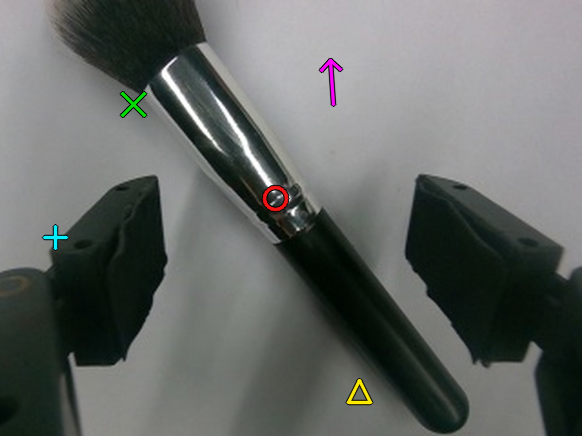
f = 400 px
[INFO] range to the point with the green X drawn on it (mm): 107
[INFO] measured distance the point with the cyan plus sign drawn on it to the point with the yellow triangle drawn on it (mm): 106
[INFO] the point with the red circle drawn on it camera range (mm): 100
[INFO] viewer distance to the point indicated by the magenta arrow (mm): 110
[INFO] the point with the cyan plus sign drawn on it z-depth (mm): 112
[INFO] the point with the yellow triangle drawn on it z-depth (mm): 129
